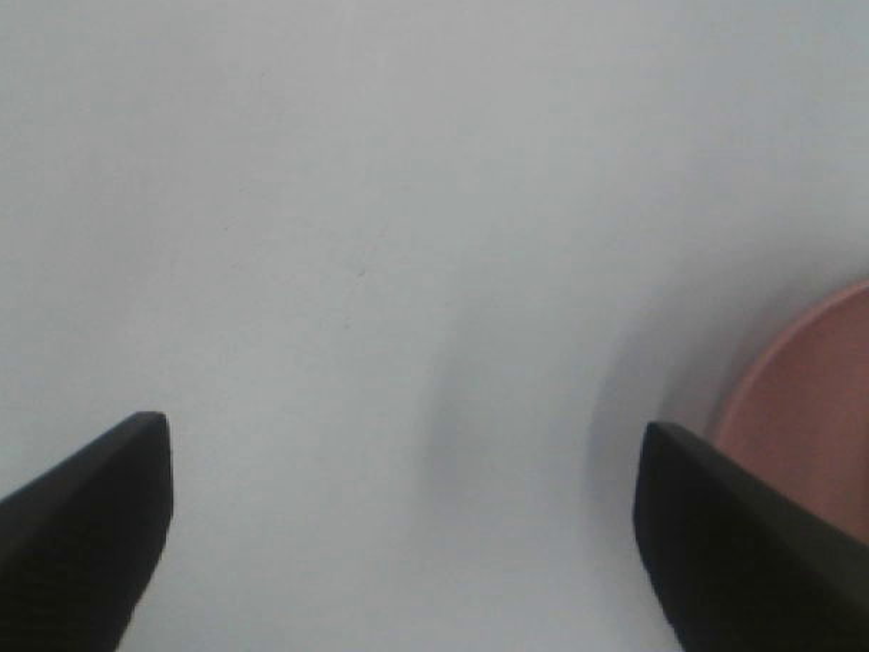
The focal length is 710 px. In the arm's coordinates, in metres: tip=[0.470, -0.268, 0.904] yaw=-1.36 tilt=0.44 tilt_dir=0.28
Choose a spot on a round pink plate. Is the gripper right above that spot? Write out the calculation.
Round pink plate: at (813, 394)
Going straight down, the gripper lands at: (415, 394)
Offset right in the image ≈ 0.148 m
Offset up in the image ≈ 0.001 m
Image right, in the arm's axes = (cos(yaw), sin(yaw)) = (cos(-1.36), sin(-1.36)) = (0.209, -0.978)
Image up, in the arm's axes = (-sin(yaw), cos(yaw)) = (0.978, 0.209)
Move = offset right × image right + offset up × image up = 0.148 × (0.209, -0.978) + 0.001 × (0.978, 0.209) = (0.032, -0.145) m
Target = tip + move = (0.470, -0.268) + (0.032, -0.145) = (0.502, -0.413) m
Distance to move = √(0.032² + (-0.145)²) = 0.148 m
Lined up (within 0.02 m)? 0.148 ≥ 0.02, so no
